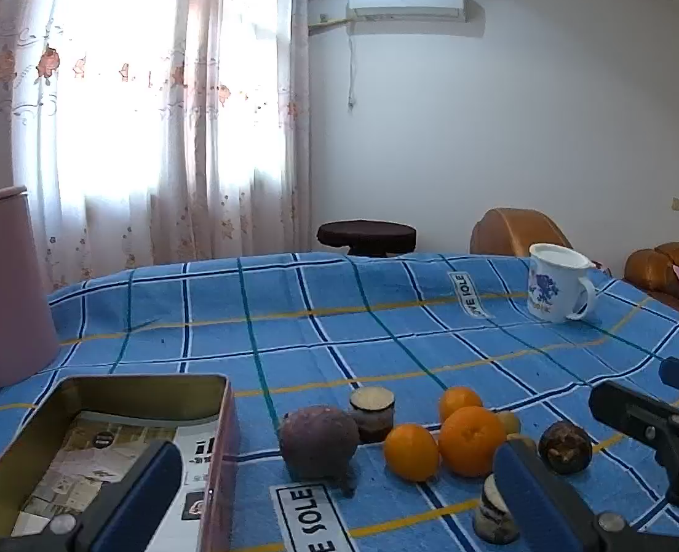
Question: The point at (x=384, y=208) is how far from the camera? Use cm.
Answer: 266.2 cm

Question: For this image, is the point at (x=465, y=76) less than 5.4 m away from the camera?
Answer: yes

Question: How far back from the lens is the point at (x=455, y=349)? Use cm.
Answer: 39.8 cm

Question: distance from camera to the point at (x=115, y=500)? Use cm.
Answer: 6.5 cm

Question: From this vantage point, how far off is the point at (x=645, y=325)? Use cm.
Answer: 39.8 cm

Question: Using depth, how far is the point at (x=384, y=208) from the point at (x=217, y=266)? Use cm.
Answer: 226.7 cm

